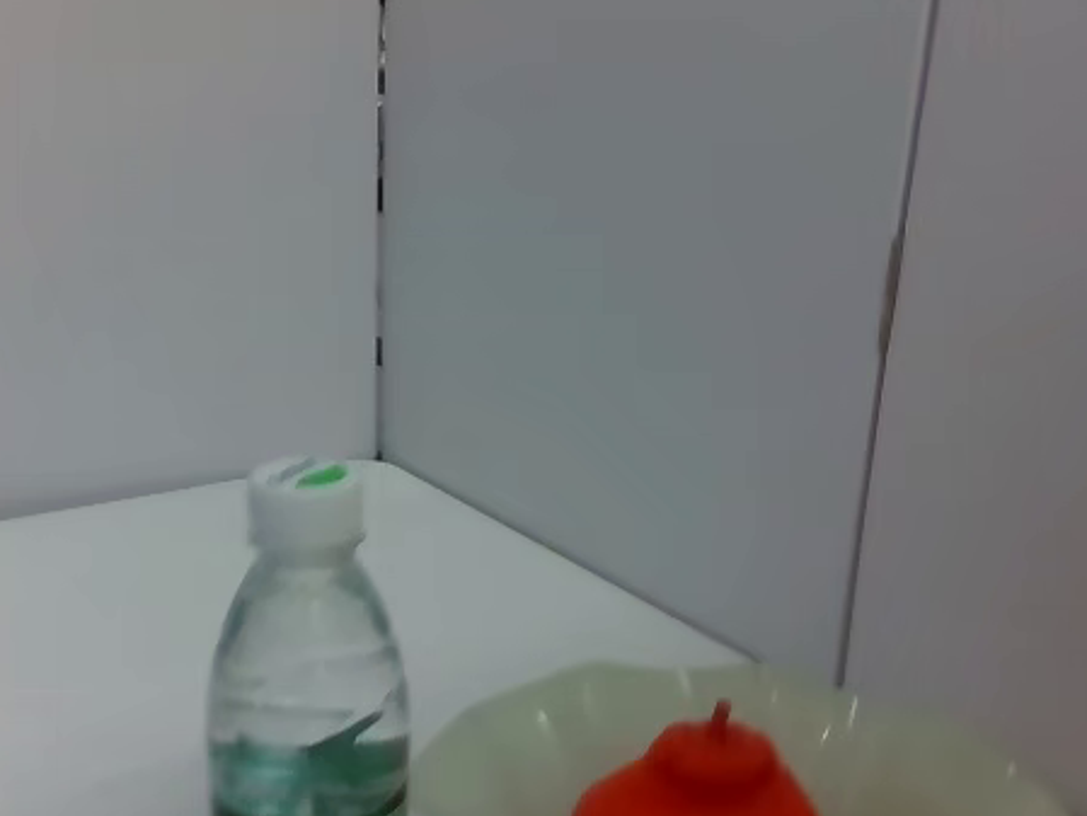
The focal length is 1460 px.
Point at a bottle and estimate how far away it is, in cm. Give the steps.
Location: (313, 792)
Edge pixels: (209, 754), (407, 754)
Size in pixels = 407 - 209 = 198 px
Actual size ≈ 5.8 cm
Distance from the camera = focal length × actual size / size in pixels = 1460 × 5.8 / 198 = 42.8 cm
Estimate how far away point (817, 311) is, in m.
0.63
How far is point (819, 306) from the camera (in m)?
0.63
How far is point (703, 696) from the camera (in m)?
0.58
